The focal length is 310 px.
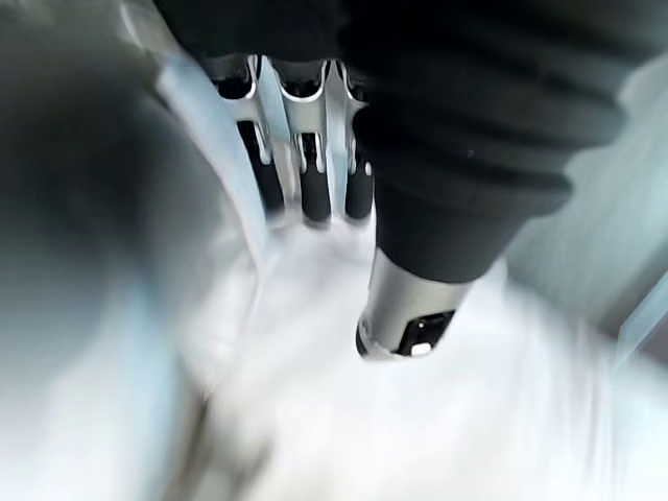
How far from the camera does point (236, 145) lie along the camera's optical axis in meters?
0.11

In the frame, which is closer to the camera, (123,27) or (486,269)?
(486,269)

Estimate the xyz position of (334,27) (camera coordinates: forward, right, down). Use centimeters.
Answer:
(6.4, -0.2, -4.7)

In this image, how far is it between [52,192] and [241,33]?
0.10 m

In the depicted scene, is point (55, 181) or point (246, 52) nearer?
point (246, 52)

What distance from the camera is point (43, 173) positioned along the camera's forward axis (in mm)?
112

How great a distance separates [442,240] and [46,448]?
161mm

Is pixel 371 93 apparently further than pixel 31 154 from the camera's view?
No

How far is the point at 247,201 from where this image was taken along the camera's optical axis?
0.419ft

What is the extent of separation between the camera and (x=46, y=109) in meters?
0.11

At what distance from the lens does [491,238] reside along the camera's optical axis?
6.8 cm

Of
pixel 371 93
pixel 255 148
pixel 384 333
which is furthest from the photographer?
pixel 255 148

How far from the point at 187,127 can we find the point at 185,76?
0.02m

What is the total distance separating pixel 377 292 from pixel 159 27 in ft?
0.33

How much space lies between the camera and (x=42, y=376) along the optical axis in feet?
0.38

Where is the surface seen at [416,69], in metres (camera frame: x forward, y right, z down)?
(0.051, 0.012, -0.031)

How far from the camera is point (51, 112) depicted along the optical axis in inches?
4.50

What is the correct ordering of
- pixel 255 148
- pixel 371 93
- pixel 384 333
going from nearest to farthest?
pixel 371 93, pixel 384 333, pixel 255 148

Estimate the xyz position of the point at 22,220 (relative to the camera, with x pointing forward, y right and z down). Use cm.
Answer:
(10.6, -10.9, -1.3)

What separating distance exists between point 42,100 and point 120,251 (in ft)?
0.20

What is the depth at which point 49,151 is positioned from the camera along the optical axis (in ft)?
0.37

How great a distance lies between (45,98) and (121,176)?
0.04 m

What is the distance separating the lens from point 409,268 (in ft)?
0.25
